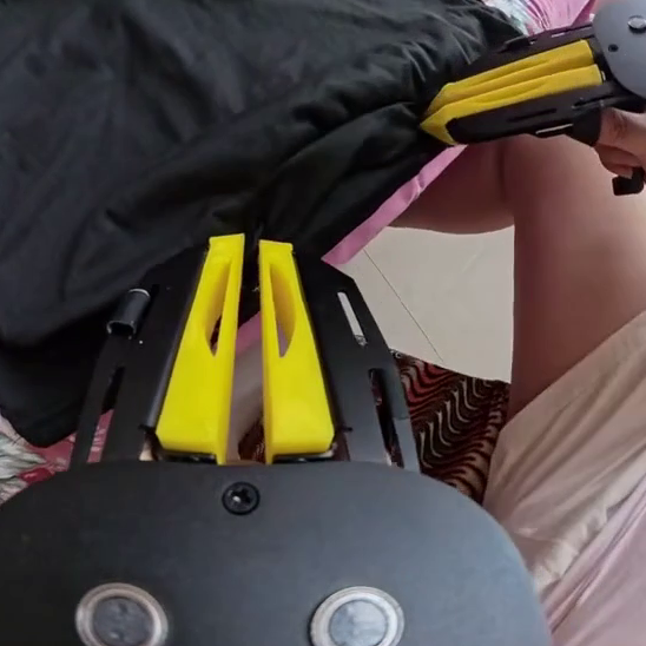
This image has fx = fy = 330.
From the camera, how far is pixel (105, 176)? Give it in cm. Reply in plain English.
From the lens, pixel (105, 176) is about 13.8 cm away.
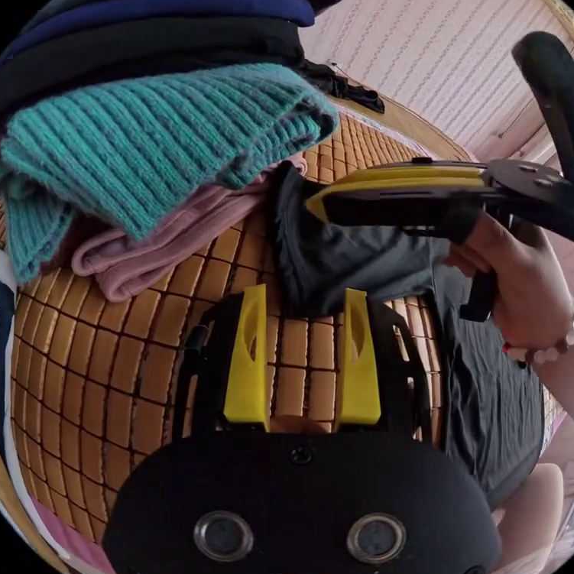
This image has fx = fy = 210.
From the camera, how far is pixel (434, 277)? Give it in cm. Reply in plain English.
From the lens, pixel (434, 277) is about 22.9 cm away.
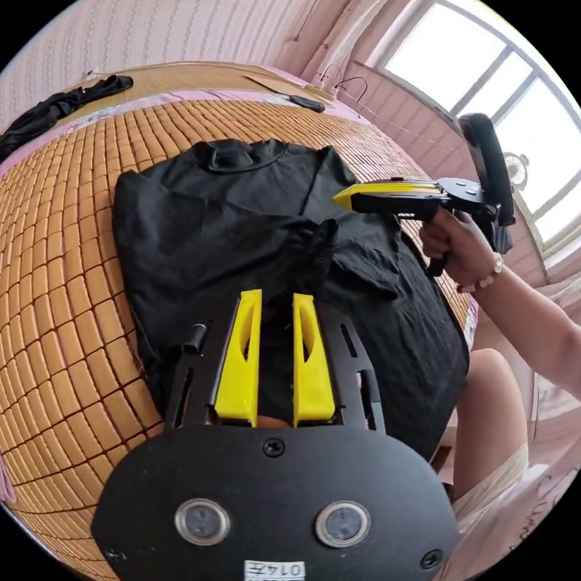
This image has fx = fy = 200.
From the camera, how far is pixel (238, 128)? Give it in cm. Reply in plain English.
From the lens, pixel (238, 128) is about 32.7 cm away.
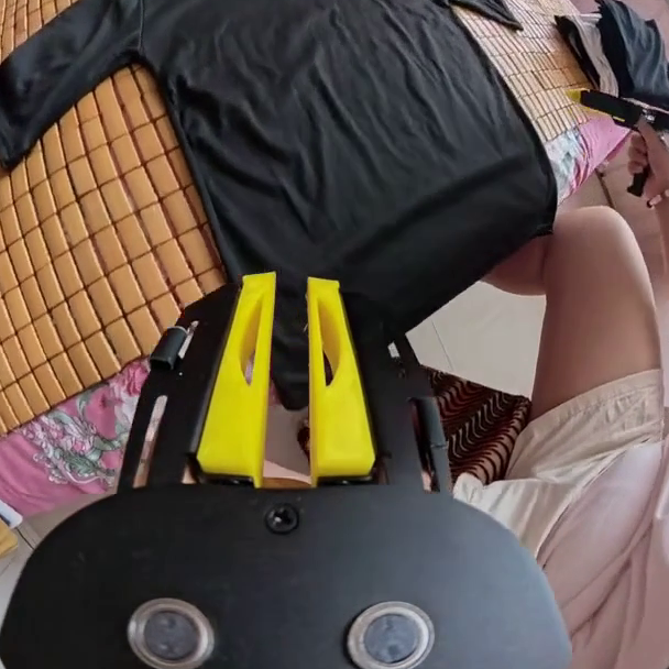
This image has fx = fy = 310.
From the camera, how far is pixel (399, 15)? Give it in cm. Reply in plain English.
From the lens, pixel (399, 15) is about 26.9 cm away.
